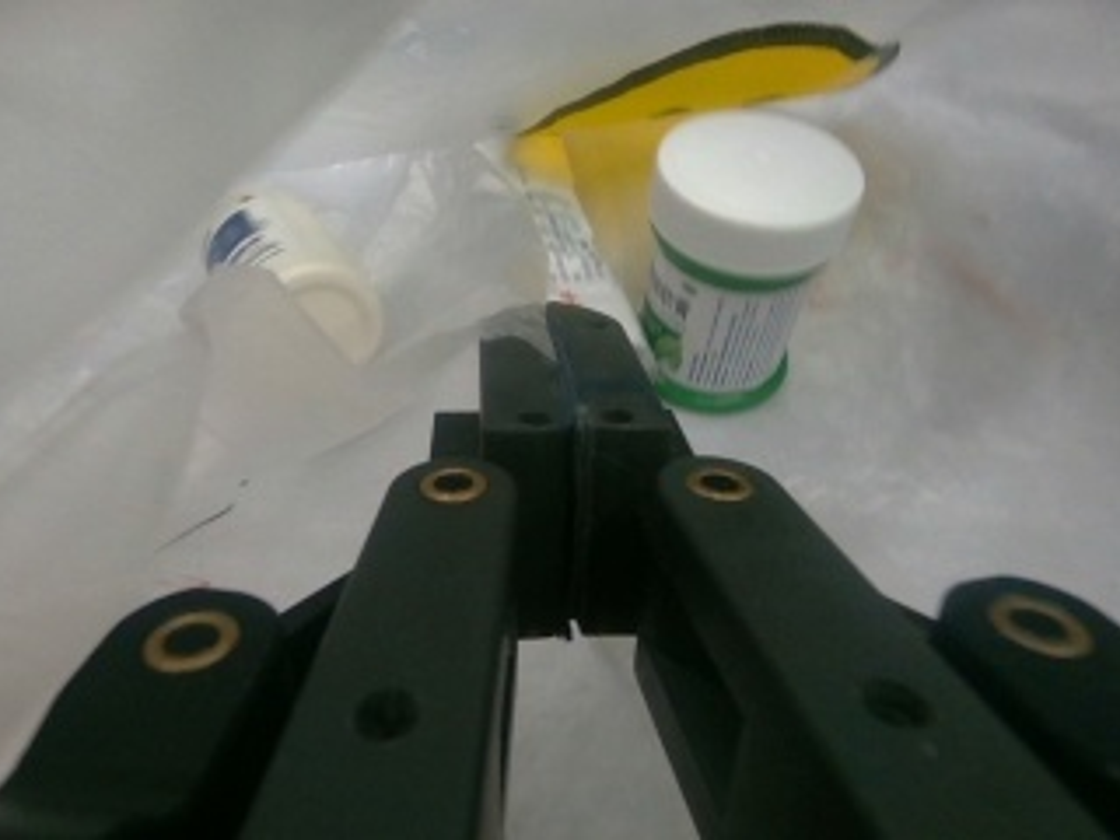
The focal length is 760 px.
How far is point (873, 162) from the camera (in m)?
0.241
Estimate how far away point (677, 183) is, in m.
0.153
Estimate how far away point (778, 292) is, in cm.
15.6
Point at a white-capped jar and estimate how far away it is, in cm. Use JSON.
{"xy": [757, 180], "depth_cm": 15.3}
